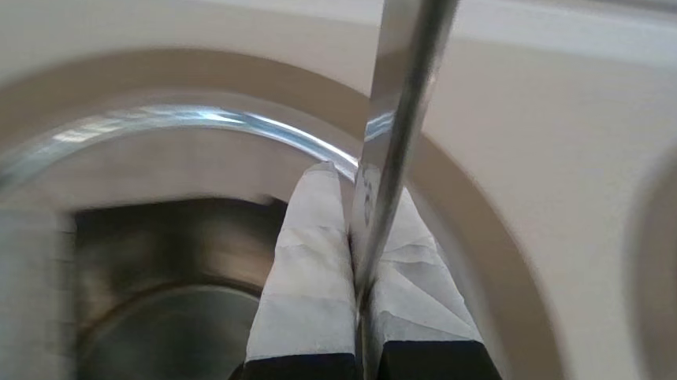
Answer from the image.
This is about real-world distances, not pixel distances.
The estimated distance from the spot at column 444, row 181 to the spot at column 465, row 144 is 2.9 cm.
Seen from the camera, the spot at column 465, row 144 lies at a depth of 26.9 cm.
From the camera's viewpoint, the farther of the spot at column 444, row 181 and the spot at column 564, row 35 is the spot at column 564, row 35.
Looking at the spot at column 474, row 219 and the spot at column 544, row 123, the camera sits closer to the spot at column 474, row 219.
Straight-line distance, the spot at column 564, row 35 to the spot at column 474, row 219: 14.4 cm.
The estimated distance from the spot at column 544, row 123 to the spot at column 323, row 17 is 13.5 cm.
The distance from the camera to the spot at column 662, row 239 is 26.8 cm.
